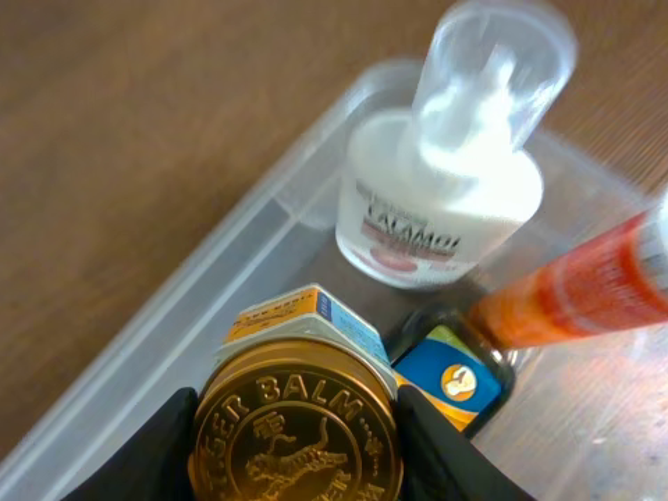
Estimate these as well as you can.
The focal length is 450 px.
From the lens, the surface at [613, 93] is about 267mm away.
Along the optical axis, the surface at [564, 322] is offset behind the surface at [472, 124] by 31mm.
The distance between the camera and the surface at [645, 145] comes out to 258mm.
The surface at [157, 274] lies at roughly 229mm from the camera.
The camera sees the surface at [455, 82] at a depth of 105mm.
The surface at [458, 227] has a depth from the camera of 145mm.
